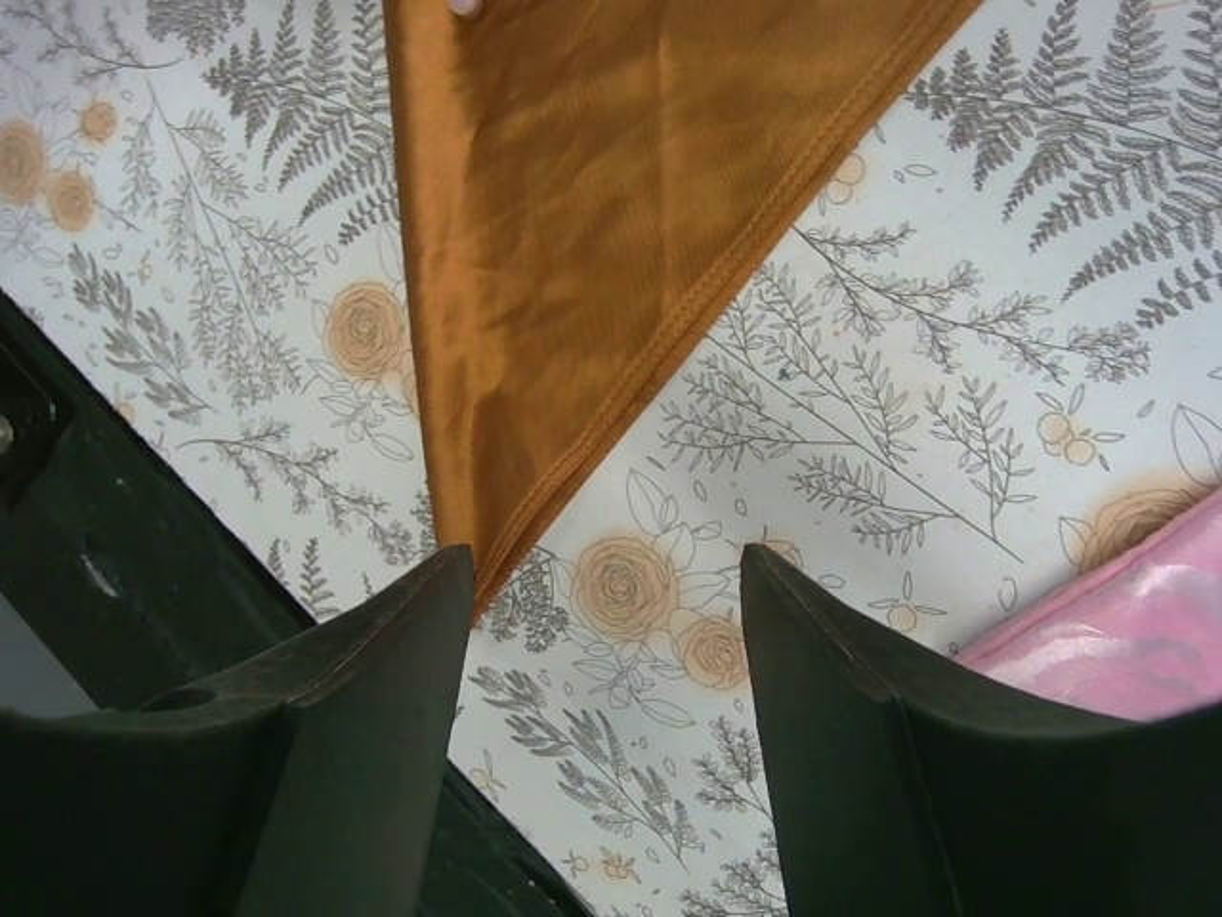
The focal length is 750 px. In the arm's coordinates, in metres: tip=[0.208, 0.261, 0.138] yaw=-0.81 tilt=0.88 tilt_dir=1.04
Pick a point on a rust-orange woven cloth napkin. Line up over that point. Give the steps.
Rust-orange woven cloth napkin: at (608, 157)
Where the gripper would land: (718, 509)
Error right in the picture ≈ -0.039 m
Error up in the picture ≈ 0.126 m
Picture right, in the arm's axes = (cos(yaw), sin(yaw)) = (cos(-0.81), sin(-0.81)) = (0.689, -0.724)
Picture up, in the arm's axes = (-sin(yaw), cos(yaw)) = (0.724, 0.689)
Move = error right × picture right + error up × picture up = -0.039 × (0.689, -0.724) + 0.126 × (0.724, 0.689) = (0.064, 0.115) m
Target = tip + move = (0.208, 0.261) + (0.064, 0.115) = (0.272, 0.376) m
Distance to move = √(0.064² + 0.115²) = 0.132 m
Lined up before moving (within 0.02 m)? 0.132 ≥ 0.02, so no
